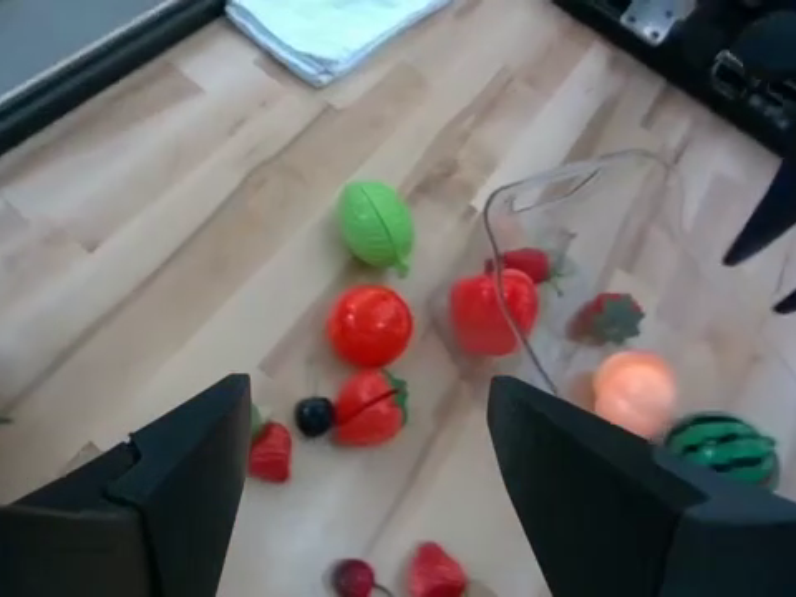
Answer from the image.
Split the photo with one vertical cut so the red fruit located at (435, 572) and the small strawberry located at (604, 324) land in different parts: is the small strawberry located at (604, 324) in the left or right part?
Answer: right
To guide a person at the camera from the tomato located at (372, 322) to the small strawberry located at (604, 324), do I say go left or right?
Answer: right
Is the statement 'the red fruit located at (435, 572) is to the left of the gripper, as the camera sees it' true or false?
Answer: false
